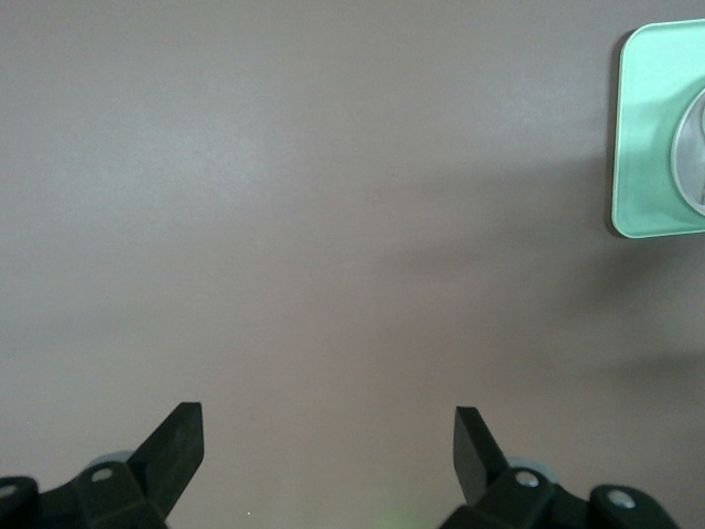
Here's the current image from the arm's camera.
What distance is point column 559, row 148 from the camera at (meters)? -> It's about 0.558 m away.
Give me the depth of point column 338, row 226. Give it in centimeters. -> 56.9 cm from the camera.
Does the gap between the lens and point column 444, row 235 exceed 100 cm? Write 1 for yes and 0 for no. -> 0
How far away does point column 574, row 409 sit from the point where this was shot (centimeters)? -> I'd say 64.6 cm.
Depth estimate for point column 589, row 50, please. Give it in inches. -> About 21.0 in from the camera.
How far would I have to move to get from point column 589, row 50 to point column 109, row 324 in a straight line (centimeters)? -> I get 72.9 cm.
